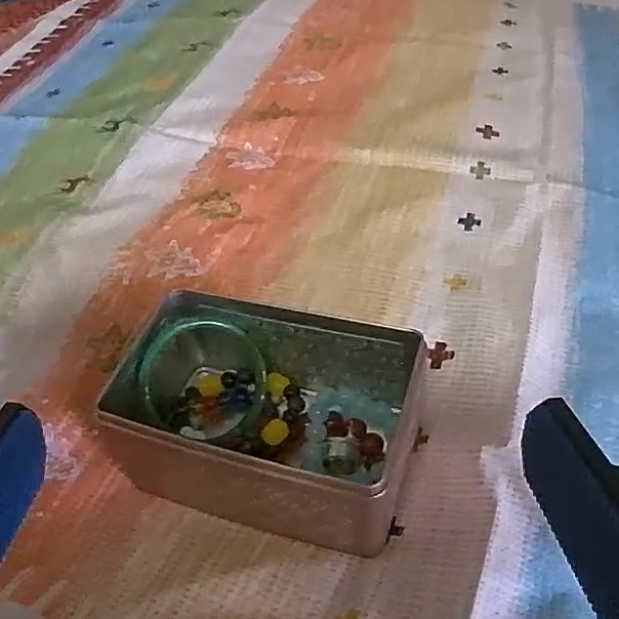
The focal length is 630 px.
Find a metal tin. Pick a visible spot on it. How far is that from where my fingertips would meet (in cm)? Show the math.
Where the fingertips would meet: pixel (298, 418), depth ≈ 12.9 cm
Metal tin: pixel (265, 477), depth ≈ 25.3 cm
Ahead = object depth - fingertip depth = 25.3 - 12.9 = 12.4 cm
Right of the fingertips ≈ -1.3 cm
Down from the fingertips ≈ 6.1 cm
Straight-line distance = sqrt(ahead^2 + right^2 + down^2) = sqrt(12.4^2 + (-1.3)^2 + 6.1^2) = 13.9 cm
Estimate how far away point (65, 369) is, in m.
0.37
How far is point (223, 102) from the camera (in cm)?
58.7
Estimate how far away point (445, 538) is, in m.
0.28
